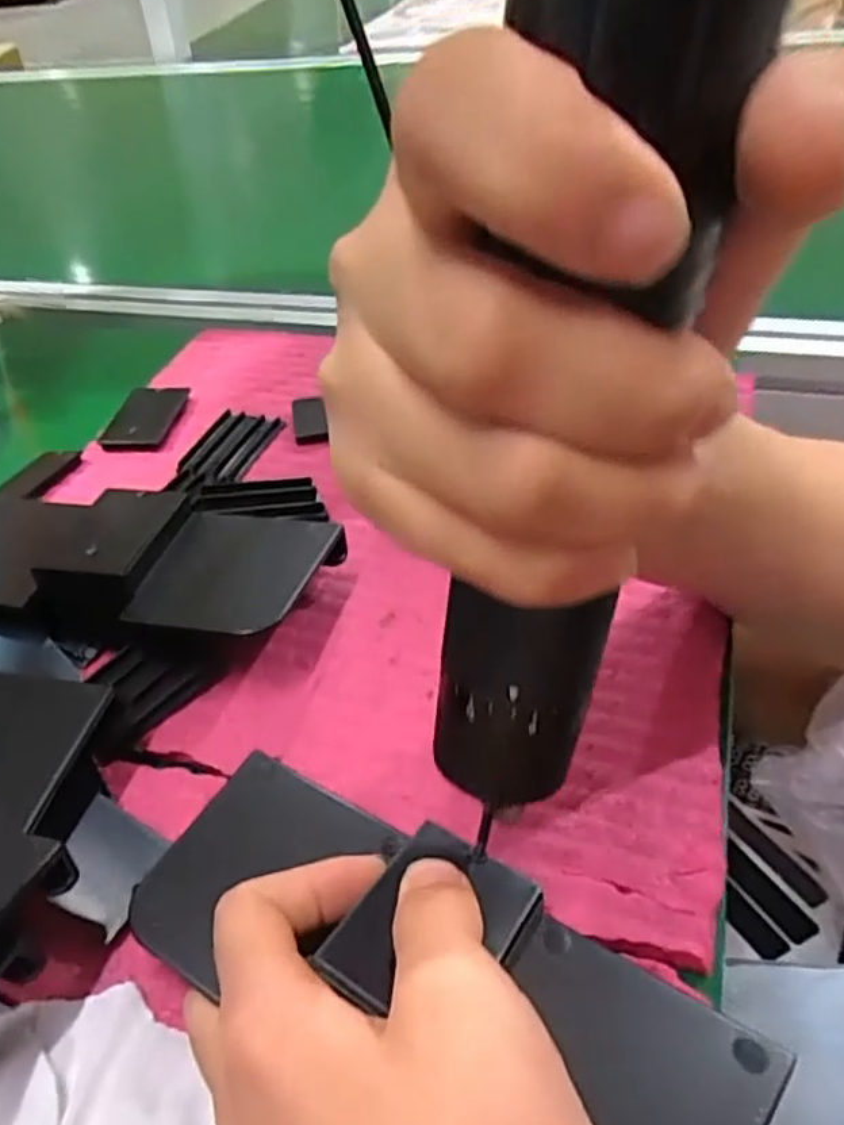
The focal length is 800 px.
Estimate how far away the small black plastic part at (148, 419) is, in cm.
43.9
